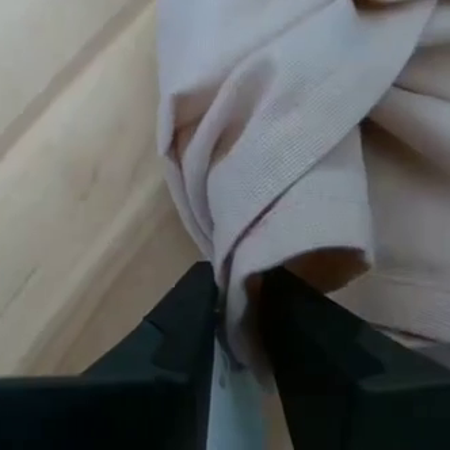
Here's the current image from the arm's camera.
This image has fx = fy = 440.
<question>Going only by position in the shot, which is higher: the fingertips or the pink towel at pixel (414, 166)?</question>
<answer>the pink towel at pixel (414, 166)</answer>
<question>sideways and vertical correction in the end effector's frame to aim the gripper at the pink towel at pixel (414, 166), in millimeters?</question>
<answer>right by 56 millimeters, up by 21 millimeters</answer>
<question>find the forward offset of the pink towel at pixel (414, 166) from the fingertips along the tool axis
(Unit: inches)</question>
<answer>around 1.3 inches</answer>
